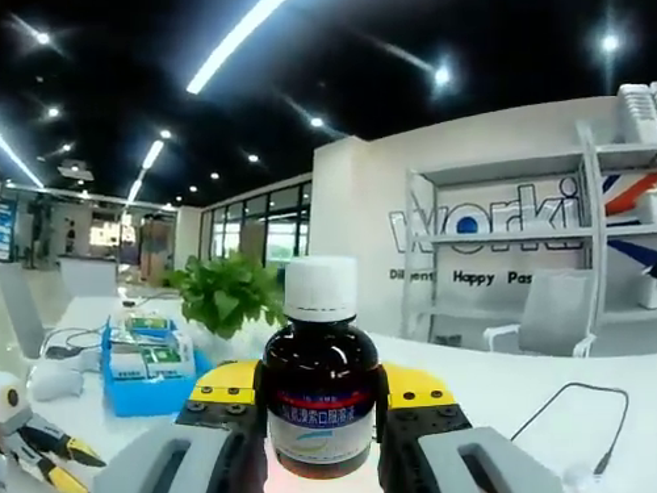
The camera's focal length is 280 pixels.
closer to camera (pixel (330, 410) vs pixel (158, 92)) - Pixel (330, 410).
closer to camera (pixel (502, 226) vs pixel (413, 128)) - Pixel (502, 226).
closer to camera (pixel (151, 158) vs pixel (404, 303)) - Pixel (404, 303).
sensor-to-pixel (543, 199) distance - 185 centimeters.
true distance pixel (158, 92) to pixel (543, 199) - 411 centimeters.
